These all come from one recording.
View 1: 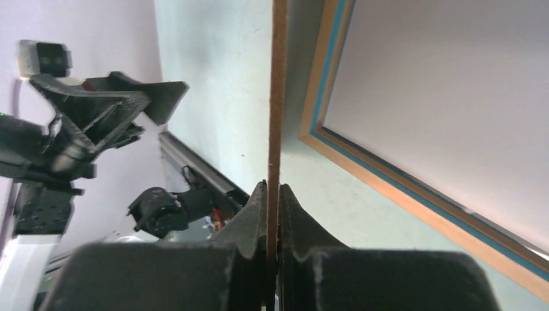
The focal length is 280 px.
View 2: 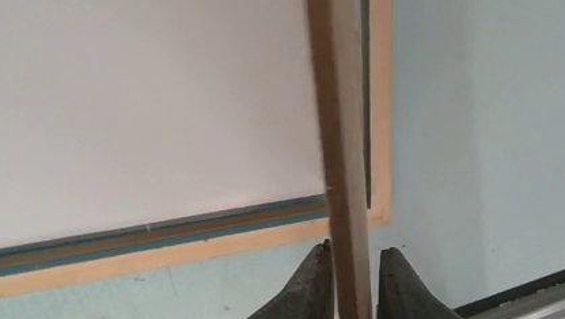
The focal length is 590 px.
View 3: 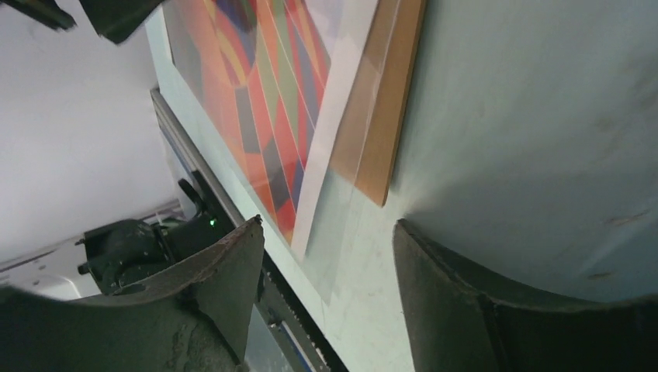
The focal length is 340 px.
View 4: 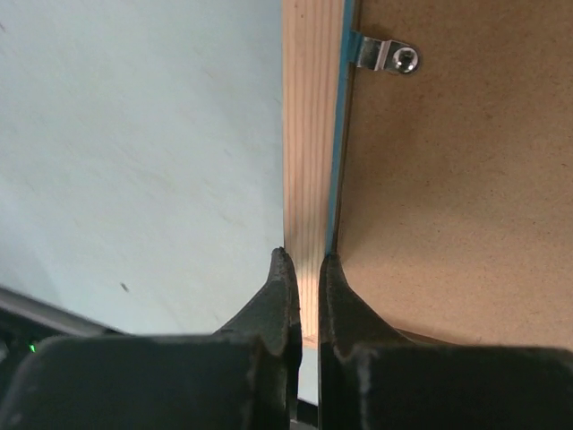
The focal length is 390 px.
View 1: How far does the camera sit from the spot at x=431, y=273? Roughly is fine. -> The depth is 31 mm.
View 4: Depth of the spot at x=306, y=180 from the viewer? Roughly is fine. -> Around 126 mm.
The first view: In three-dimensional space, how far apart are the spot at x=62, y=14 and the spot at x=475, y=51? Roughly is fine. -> It's about 721 mm.
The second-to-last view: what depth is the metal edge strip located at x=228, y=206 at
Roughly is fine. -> About 389 mm.
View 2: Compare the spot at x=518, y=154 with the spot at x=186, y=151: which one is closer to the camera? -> I'd say the spot at x=186, y=151.
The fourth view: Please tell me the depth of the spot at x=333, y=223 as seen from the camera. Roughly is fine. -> 134 mm or so.
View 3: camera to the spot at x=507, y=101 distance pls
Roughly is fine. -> That's 93 mm.
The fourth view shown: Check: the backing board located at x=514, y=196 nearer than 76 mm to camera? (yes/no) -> no
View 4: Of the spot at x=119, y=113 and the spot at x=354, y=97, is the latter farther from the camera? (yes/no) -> no
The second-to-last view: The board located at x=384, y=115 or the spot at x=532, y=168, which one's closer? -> The spot at x=532, y=168 is nearer.
